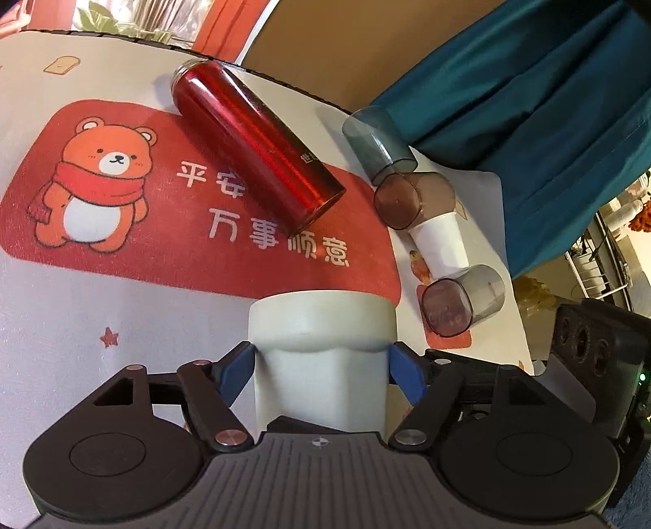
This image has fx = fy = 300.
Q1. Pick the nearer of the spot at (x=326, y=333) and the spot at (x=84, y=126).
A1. the spot at (x=326, y=333)

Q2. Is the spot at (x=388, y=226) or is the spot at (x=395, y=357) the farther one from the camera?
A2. the spot at (x=388, y=226)

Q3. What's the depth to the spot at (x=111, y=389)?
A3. 7.1 cm

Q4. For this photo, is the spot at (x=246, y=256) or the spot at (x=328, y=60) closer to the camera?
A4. the spot at (x=246, y=256)

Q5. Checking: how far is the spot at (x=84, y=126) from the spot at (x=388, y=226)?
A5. 33.4 cm

